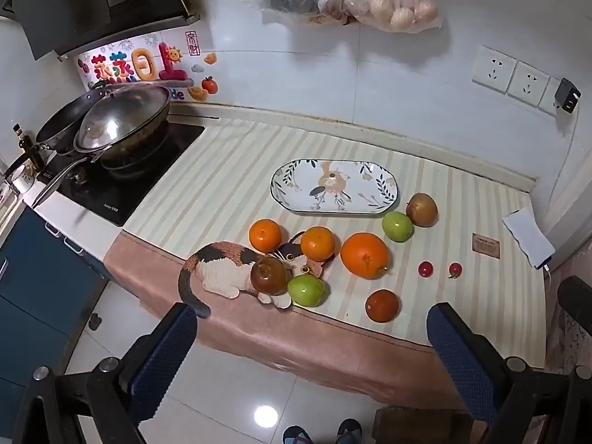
Tell me if the green fruit at (396, 224) is wider than 1.2 inches. Answer yes or no. -> Yes
Guess the length of the fruit plate at (340, 187). Tell me briefly. -> Somewhere around 11.1 inches.
Determine the distance from the green fruit at (396, 224) to the striped cloth at (215, 191). Tell me briefly. -> Around 16.3 inches, point to point.
Say which is nearer to the lens: the fruit plate at (340, 187) or the green fruit at (396, 224). Tell me briefly. -> It looks like the green fruit is nearer.
Estimate the camera's range to the striped cloth at (215, 191). Tell me briefly. -> I'd say 25.2 inches.
